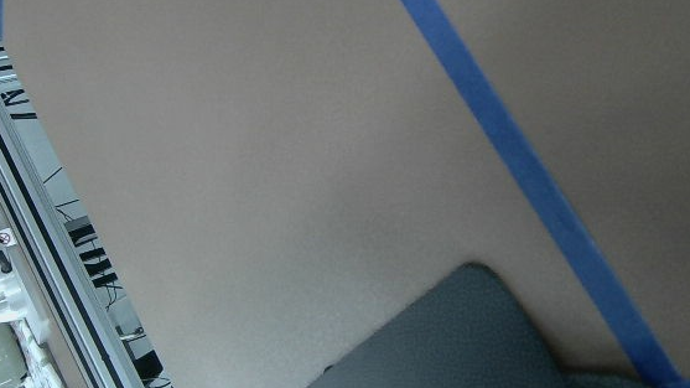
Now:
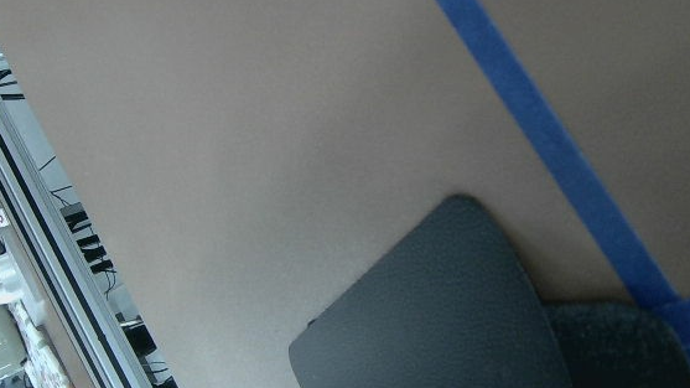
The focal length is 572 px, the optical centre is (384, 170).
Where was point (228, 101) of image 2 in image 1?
[251, 155]
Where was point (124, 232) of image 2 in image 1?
[139, 264]
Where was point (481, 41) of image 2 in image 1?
[499, 131]
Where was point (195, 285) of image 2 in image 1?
[209, 321]
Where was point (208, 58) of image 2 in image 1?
[233, 115]
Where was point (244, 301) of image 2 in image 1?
[259, 341]
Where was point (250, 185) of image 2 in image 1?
[270, 234]
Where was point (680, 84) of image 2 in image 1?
[683, 190]
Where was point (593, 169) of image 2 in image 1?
[603, 255]
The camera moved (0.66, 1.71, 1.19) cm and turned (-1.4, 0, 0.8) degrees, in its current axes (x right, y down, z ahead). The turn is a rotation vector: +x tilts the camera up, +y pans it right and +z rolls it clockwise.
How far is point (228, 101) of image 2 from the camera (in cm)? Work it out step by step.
In image 1: (251, 155)
Lens distortion: small
Corrected for the turn = (251, 155) rotated by (1.4, 0, -0.8) degrees = (251, 143)
Parallax in y = 143 - 101 = 42 px
Pixels from centre = 143 - 170 = -27 px
Depth = (focal length · move down - pixels from centre · move ahead) / parallax = (572 · 1.71 - (-27) · 1.19) / 42 = (978.12 - (-32.13)) / 42 = 1010.25 / 42 = 24.1 cm
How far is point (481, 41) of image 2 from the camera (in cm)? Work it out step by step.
In image 1: (499, 131)
Lens distortion: small
Corrected for the turn = (499, 131) rotated by (1.4, 0, -0.8) degrees = (499, 115)
Parallax in y = 115 - 41 = 74 px
Pixels from centre = 115 - 170 = -55 px
Depth = (focal length · move down - pixels from centre · move ahead) / parallax = (572 · 1.71 - (-55) · 1.19) / 74 = (978.12 - (-65.45)) / 74 = 1043.57 / 74 = 14.1 cm
